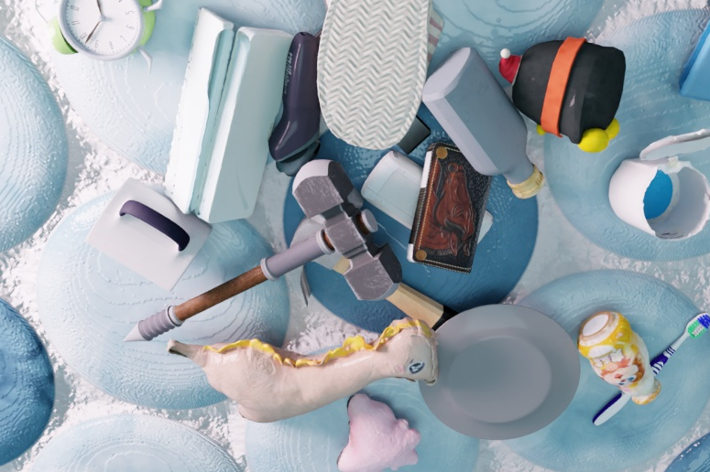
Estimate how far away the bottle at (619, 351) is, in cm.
92.2
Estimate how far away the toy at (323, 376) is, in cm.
89.3
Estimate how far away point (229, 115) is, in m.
0.79
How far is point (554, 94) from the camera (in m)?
0.76
